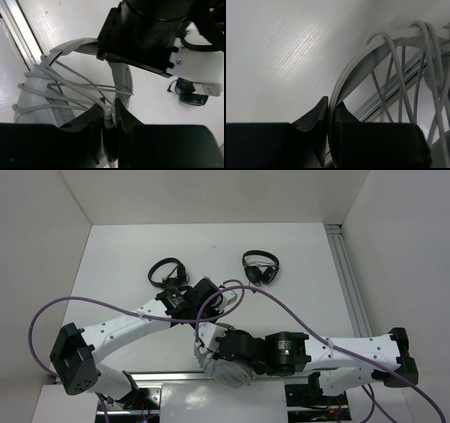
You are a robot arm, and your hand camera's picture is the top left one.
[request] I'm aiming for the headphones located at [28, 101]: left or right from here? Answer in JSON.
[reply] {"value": "left"}
